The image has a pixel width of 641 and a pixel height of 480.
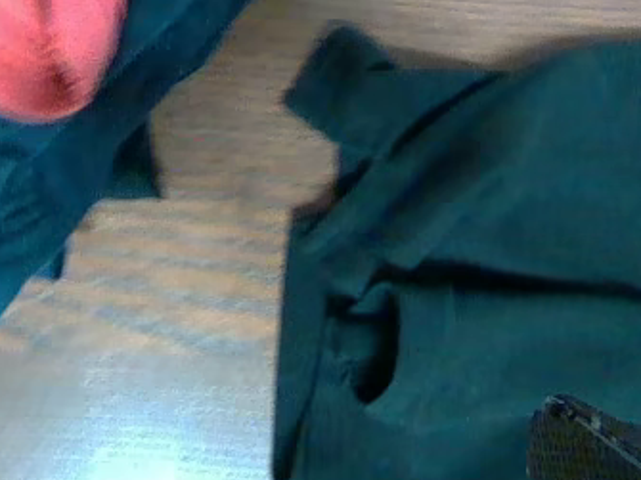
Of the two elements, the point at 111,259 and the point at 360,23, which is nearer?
the point at 111,259

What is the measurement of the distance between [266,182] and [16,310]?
12.6 cm

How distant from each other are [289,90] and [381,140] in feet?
0.16

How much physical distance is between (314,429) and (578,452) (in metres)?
0.20

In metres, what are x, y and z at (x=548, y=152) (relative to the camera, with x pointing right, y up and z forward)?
(0.106, 0.042, 0.308)

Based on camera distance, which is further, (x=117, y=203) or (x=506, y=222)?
(x=506, y=222)

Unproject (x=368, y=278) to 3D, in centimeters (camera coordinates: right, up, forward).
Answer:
(2.0, -1.7, 28.4)

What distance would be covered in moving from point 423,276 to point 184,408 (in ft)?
0.40

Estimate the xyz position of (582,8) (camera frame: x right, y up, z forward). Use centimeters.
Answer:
(12.7, 11.4, 31.7)

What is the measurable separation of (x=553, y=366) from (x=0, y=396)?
0.25m

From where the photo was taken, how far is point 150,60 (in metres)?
0.19

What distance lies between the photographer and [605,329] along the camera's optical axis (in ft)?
1.00

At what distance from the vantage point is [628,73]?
0.32m

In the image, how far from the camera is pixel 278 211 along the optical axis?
0.936 feet

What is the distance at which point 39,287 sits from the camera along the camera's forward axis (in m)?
0.27

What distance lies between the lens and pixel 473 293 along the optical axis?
0.956 ft

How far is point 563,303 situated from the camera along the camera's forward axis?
0.30 metres

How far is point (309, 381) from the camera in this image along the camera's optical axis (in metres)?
0.28

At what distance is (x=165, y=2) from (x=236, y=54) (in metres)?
0.10

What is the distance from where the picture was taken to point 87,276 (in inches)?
10.58
